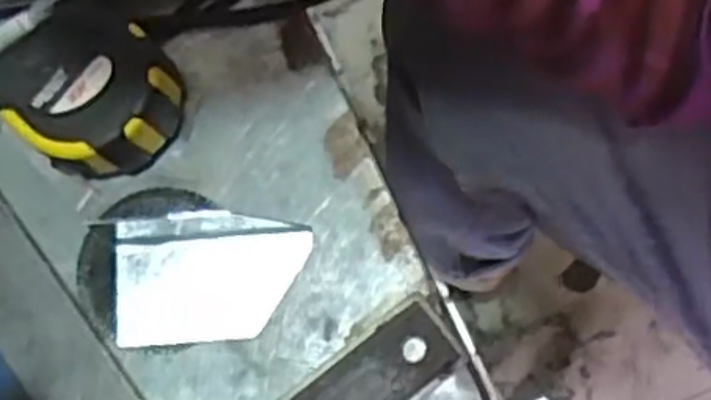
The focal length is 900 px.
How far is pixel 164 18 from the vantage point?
0.53 metres

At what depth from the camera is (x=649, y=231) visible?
0.43 m

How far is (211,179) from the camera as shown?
508mm

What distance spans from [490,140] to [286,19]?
0.483 feet

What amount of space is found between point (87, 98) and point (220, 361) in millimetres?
151

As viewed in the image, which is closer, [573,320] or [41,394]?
[41,394]

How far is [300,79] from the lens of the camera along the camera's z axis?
1.694 feet

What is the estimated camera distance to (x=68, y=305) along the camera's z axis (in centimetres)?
49.8

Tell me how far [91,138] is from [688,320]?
1.051 feet

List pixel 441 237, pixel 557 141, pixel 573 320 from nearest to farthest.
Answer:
pixel 557 141, pixel 441 237, pixel 573 320

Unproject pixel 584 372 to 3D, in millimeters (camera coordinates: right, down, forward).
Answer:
(248, 186, 953)

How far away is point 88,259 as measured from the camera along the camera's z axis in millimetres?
495

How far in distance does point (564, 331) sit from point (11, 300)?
633 mm

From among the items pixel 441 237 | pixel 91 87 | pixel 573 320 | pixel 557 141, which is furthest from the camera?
pixel 573 320

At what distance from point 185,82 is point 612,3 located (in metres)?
0.28

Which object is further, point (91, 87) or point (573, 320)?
point (573, 320)

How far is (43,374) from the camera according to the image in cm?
49.0

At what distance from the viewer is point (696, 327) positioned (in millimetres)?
458

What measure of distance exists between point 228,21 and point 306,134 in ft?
0.27

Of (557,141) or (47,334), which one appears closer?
(557,141)

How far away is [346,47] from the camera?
41.69 inches

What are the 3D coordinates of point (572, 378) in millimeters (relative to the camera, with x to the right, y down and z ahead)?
(234, 193, 954)

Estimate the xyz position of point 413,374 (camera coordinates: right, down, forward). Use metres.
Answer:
(0.030, 0.089, 0.460)
